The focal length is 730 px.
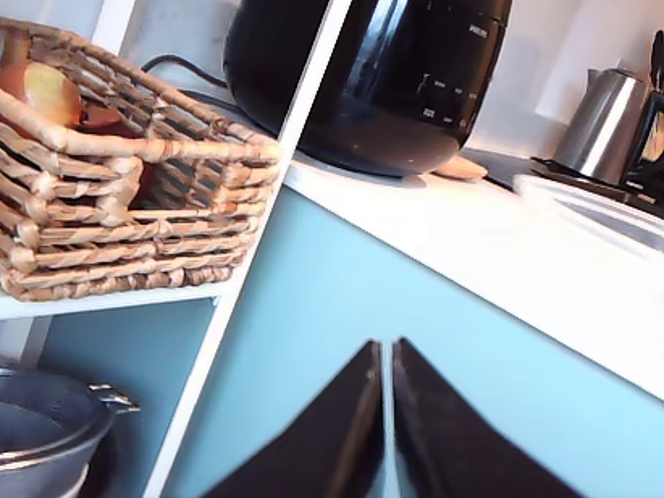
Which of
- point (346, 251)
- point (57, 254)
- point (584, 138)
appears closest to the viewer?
point (57, 254)

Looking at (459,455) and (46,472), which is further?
(46,472)

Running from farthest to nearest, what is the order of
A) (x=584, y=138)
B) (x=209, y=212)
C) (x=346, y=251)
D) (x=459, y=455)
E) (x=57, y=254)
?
(x=584, y=138)
(x=346, y=251)
(x=209, y=212)
(x=57, y=254)
(x=459, y=455)

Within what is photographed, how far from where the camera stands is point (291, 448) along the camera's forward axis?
0.094 m

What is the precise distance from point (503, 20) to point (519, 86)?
1.109 metres

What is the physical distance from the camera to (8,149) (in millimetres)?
427

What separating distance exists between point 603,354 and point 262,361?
0.311m

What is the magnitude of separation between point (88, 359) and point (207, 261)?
276mm

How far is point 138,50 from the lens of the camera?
0.790 meters

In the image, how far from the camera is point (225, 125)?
0.572 meters

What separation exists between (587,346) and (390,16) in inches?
12.64

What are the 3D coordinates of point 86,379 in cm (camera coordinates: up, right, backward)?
(-12.8, -24.3, -74.9)

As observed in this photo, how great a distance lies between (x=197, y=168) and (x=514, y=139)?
1522mm

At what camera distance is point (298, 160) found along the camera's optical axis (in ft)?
2.168

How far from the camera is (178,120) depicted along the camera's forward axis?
0.602 meters

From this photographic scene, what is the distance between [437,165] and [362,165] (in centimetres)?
10.2

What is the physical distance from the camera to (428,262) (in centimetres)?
55.7

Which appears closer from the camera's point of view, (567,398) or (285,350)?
(567,398)

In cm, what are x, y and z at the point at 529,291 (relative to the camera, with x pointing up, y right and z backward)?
(-3.1, 14.1, -51.7)

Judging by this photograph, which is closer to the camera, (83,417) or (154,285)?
(154,285)

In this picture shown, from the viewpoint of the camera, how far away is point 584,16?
187.6 cm

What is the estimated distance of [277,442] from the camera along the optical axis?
0.097 metres

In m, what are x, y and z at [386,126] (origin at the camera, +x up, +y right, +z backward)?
(0.112, 0.050, -0.659)
